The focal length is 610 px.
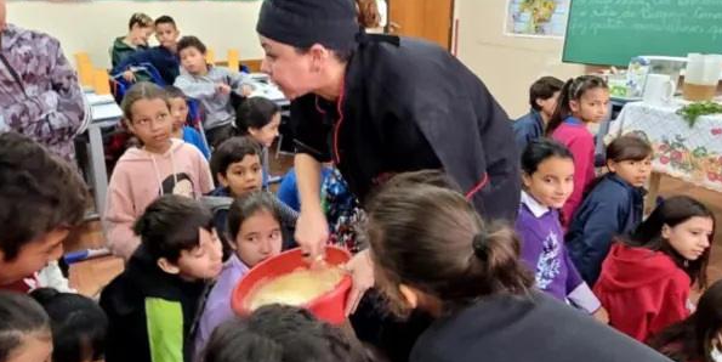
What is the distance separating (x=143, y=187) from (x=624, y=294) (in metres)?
1.58

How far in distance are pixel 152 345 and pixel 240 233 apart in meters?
0.36

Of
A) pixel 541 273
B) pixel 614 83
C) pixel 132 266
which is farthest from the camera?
pixel 614 83

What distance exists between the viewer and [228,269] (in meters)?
1.55

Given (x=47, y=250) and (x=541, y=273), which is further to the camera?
(x=541, y=273)

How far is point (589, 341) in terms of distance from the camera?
1.02 meters

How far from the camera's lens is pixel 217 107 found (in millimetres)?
3641

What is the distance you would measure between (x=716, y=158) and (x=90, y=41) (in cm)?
397

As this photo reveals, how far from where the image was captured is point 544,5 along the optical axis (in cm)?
519

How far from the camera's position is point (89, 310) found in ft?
4.42

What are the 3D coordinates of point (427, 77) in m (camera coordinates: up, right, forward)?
(0.19, 0.12, 1.14)

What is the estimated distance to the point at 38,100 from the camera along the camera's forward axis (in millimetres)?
1627

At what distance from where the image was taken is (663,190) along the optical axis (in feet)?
13.0

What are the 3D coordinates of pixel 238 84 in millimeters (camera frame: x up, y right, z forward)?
(606, -770, 3802)

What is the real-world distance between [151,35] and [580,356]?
3843mm

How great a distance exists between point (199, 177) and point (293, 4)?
1348 mm

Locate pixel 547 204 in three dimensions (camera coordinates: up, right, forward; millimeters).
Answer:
(-73, 581, 1956)

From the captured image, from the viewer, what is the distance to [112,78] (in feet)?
12.4

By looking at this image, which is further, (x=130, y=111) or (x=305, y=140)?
(x=130, y=111)

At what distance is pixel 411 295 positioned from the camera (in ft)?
3.76

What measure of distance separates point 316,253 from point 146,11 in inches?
151

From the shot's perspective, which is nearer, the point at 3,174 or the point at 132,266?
the point at 3,174

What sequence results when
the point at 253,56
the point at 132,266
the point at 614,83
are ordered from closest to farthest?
the point at 132,266 < the point at 614,83 < the point at 253,56
